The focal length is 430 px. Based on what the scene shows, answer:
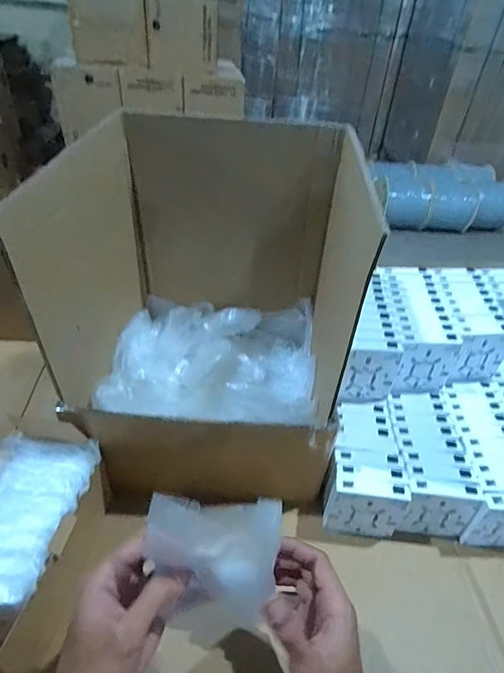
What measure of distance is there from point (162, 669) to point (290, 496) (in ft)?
0.750

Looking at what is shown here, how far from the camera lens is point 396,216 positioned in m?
2.650

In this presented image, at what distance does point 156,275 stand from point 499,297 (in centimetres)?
53.3

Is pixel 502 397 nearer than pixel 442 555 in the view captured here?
No

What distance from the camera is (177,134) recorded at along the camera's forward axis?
597mm

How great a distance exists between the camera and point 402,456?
51.1 cm

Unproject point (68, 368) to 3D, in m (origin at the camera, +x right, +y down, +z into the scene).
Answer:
(-0.195, 0.036, 0.459)

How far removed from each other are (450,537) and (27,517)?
1.605ft

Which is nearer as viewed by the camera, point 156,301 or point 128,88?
point 156,301

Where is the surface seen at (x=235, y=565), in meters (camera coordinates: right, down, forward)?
(-0.012, 0.168, 0.298)

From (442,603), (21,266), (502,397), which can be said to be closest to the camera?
(21,266)

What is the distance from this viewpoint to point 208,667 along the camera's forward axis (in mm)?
386

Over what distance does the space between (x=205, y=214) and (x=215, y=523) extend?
509 millimetres

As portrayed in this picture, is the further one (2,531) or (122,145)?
(122,145)

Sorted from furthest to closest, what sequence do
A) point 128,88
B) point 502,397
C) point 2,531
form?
1. point 128,88
2. point 502,397
3. point 2,531

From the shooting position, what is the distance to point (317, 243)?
2.131ft

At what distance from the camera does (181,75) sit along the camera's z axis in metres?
2.391

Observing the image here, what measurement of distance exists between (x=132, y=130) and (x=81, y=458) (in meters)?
0.397

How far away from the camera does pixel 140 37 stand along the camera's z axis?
233.8cm

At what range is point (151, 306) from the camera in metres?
0.694

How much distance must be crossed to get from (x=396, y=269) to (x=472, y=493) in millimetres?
369

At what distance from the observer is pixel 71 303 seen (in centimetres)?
45.3

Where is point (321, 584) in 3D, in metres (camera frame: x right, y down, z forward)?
(0.058, 0.205, 0.331)
